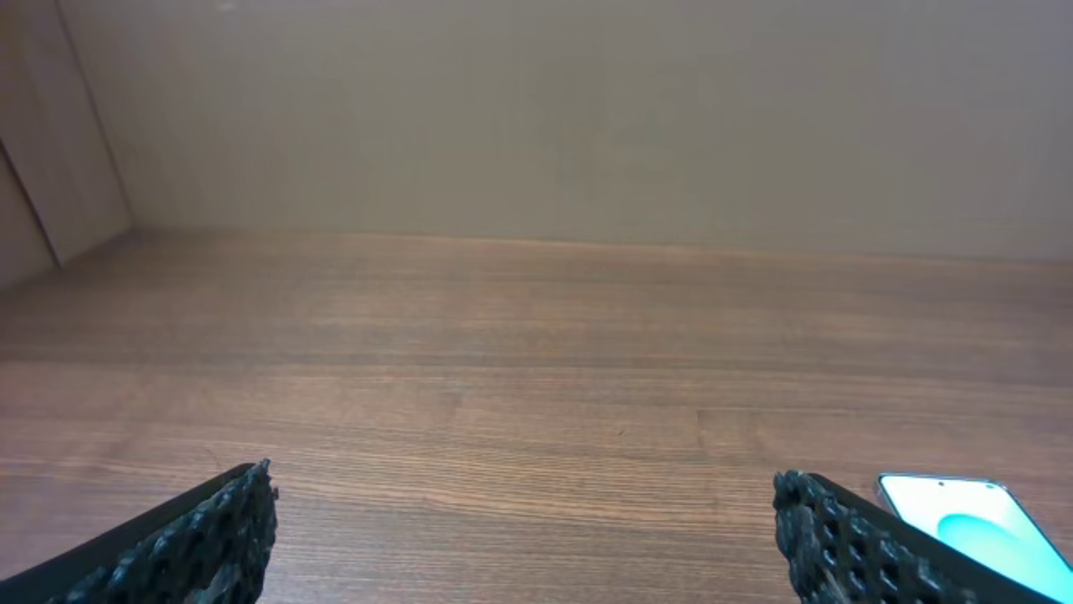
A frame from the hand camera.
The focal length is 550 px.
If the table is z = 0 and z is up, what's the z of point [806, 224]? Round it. 0.03 m
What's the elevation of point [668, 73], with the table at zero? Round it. 0.18 m
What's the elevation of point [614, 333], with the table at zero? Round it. 0.00 m
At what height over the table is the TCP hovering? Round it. 0.18 m
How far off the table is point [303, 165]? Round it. 0.08 m
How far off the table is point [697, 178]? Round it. 0.08 m
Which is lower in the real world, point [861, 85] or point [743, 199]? Point [743, 199]
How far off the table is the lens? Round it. 0.25 m
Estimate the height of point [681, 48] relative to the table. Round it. 0.21 m
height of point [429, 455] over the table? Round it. 0.00 m
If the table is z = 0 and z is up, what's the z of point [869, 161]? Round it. 0.10 m
